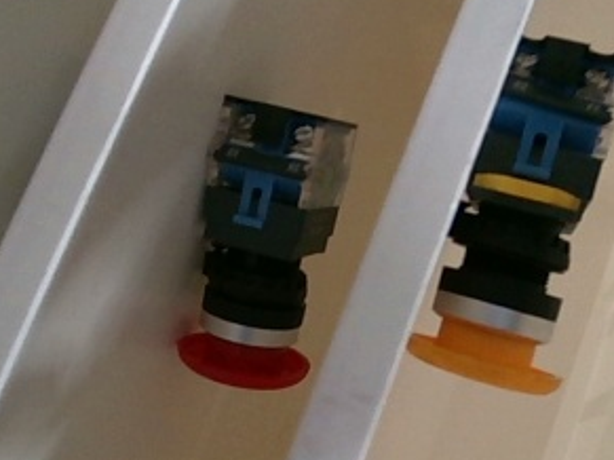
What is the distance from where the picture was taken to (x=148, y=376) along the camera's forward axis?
0.749 ft

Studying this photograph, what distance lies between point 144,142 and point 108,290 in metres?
0.035

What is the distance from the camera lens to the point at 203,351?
0.755ft

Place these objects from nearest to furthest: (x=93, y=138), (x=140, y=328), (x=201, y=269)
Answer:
(x=93, y=138), (x=140, y=328), (x=201, y=269)

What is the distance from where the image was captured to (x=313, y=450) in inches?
5.13

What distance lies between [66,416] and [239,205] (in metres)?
0.069

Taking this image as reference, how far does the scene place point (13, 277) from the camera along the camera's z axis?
0.497 ft

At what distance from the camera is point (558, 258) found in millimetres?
195

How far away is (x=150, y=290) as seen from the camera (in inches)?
8.33

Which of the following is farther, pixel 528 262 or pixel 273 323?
pixel 273 323

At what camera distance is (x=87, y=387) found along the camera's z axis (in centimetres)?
19.5

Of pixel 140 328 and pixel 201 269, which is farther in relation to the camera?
pixel 201 269

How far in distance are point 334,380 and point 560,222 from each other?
0.088 meters

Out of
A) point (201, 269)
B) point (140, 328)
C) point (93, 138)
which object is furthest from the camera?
point (201, 269)

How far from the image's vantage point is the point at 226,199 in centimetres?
22.1

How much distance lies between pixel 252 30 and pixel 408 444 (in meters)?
0.294

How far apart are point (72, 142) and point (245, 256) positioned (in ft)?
0.264

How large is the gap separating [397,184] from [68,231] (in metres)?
0.062

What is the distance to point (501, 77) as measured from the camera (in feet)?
0.459

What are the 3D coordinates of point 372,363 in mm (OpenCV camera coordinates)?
(11, 22, 132)

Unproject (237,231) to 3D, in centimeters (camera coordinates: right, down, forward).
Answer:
(-1.9, 0.0, 22.2)

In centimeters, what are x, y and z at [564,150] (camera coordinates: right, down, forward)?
(6.1, -1.9, 19.3)

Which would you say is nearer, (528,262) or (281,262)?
(528,262)
